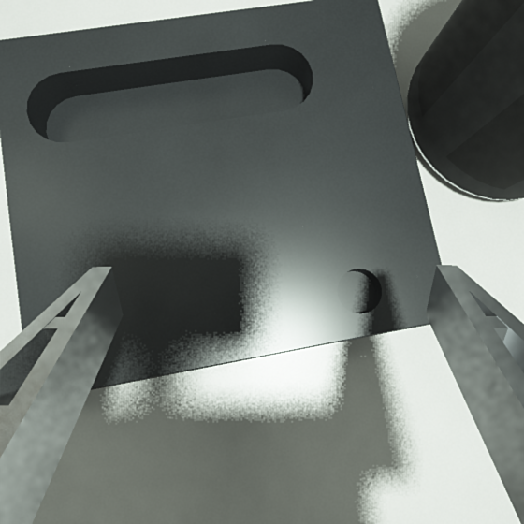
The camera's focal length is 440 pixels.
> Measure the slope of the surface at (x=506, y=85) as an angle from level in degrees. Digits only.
90
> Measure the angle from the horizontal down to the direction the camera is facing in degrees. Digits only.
81
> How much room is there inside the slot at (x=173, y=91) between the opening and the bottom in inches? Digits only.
0.6
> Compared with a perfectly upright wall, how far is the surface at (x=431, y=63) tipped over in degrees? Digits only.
0
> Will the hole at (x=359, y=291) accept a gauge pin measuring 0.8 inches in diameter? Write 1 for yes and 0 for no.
0
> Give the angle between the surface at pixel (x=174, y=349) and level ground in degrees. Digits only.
0
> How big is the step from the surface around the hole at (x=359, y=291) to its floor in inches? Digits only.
0.3
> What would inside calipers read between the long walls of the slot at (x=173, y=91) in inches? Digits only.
0.9
